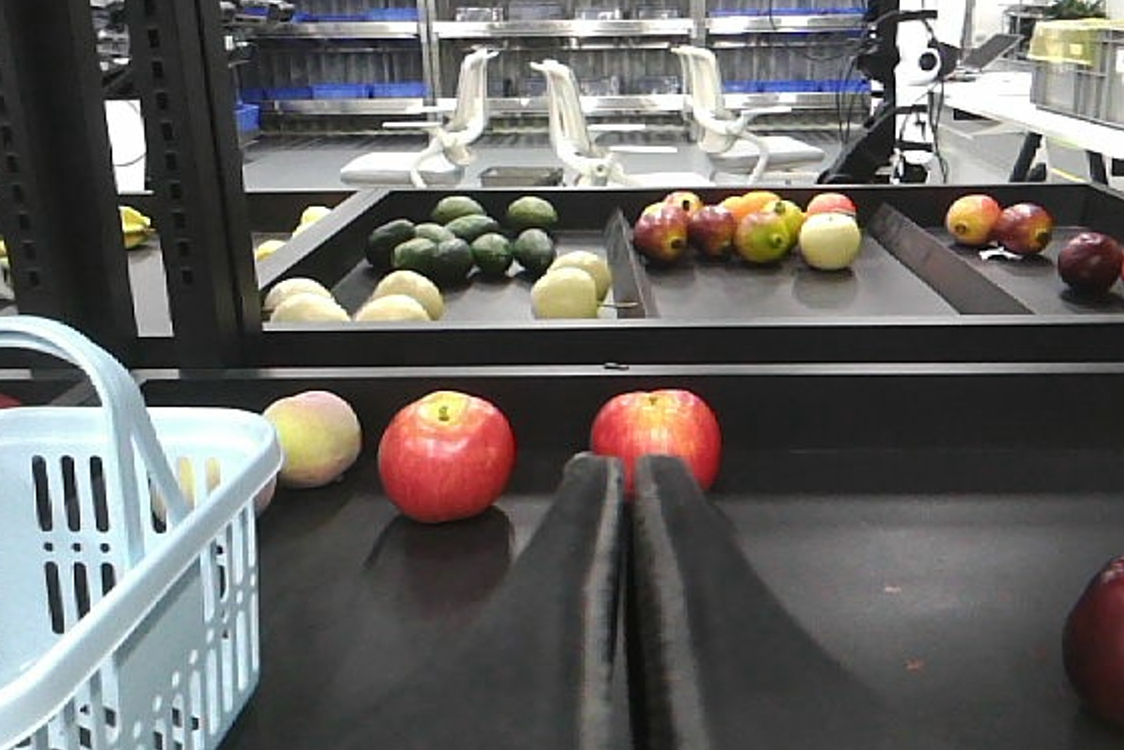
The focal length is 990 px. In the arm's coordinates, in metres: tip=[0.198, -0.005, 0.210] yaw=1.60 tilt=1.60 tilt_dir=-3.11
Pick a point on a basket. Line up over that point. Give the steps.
Basket: pixel (123, 628)
Spot straight below the gripper: below the picture
Gap right in the picture ~ -0.186 m
Gap up in the picture ~ 0.216 m
Picture right, in the arm's axes = (cos(yaw), sin(yaw)) = (cos(1.60), sin(1.60)) = (-0.029, 1.000)
Picture up, in the arm's axes = (-sin(yaw), cos(yaw)) = (-1.000, -0.029)
Move = gap right * picture right + gap up * picture up = -0.186 * (-0.029, 1.000) + 0.216 * (-1.000, -0.029) = (-0.211, -0.192) m
Goal = tip + move = (0.198, -0.005) + (-0.211, -0.192) = (-0.013, -0.197) m
Length of the move = sqrt((-0.211)**2 + (-0.192)**2) = 0.285 m
Lined up to begin with (within 0.02 m)? 0.285 >= 0.02, so no
